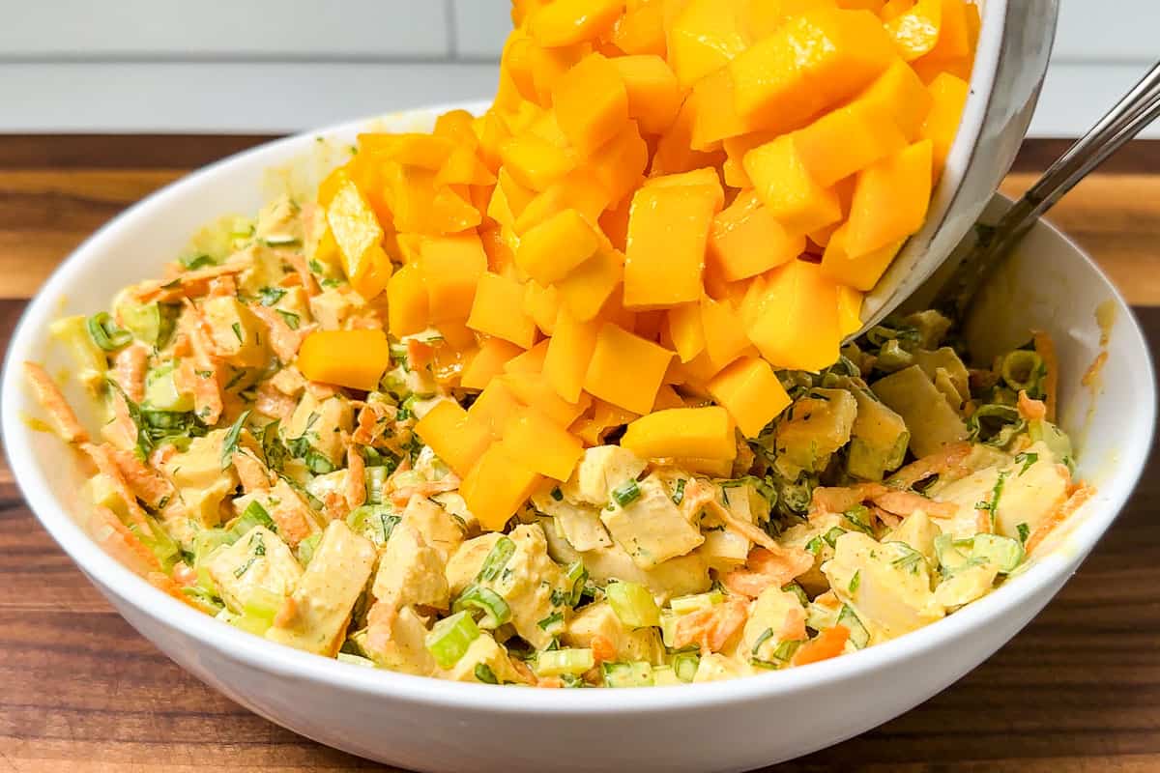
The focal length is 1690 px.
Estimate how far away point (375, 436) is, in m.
0.367
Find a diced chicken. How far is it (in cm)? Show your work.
Location: (326, 592)
Edges: (297, 648), (356, 534)
Size in the image = √((356 − 297)² + (648 − 534)²) = 128 px
True size ≈ 2.4 cm
Depth = focal length × true size / size in the image = 1690 × 2.4 / 128 = 31.7 cm
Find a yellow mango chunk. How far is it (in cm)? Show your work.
Location: (808, 66)
Edges: (737, 100), (884, 30)
Size in the image = √((884 − 737)² + (100 − 30)²) = 163 px
True size ≈ 2.9 cm
Depth = focal length × true size / size in the image = 1690 × 2.9 / 163 = 30.1 cm
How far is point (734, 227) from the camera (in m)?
0.318
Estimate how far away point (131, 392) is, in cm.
38.3
